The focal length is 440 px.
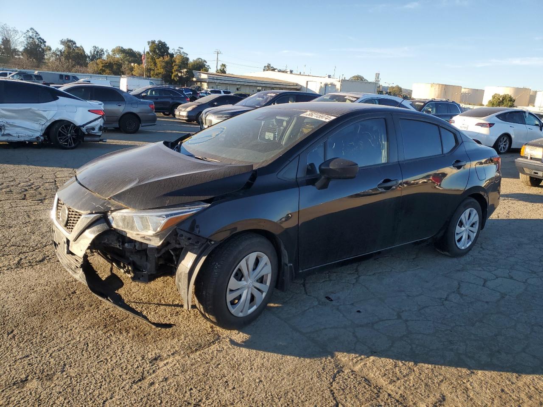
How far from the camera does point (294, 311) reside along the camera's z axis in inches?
145

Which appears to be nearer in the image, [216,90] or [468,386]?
[468,386]

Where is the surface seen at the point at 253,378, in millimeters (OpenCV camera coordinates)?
(-117, 1136, 2818)

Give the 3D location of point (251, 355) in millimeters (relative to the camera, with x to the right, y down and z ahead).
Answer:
(-142, 1073, 3061)

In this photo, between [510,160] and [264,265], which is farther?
[510,160]

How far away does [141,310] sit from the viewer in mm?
3508

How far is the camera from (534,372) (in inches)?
122

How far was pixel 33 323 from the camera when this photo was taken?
3.23 metres

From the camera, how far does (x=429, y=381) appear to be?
2.93 meters

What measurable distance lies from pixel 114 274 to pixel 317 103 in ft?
8.71

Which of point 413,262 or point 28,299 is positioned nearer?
point 28,299

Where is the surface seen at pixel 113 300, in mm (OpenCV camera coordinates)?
(-1135, 701, 3133)

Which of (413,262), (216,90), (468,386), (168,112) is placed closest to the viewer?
(468,386)

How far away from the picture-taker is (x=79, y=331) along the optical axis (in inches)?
125

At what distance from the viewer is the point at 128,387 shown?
2.66 metres

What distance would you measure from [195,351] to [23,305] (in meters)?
1.50

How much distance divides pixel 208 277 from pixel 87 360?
943 mm

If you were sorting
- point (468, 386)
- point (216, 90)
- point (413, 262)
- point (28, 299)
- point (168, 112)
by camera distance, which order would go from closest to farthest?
point (468, 386) < point (28, 299) < point (413, 262) < point (168, 112) < point (216, 90)

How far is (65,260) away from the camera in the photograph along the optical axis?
3.35m

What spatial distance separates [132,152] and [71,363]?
2.02m

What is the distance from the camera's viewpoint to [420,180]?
4438 mm

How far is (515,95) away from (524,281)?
87.8m

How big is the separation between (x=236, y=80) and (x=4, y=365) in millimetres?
58743
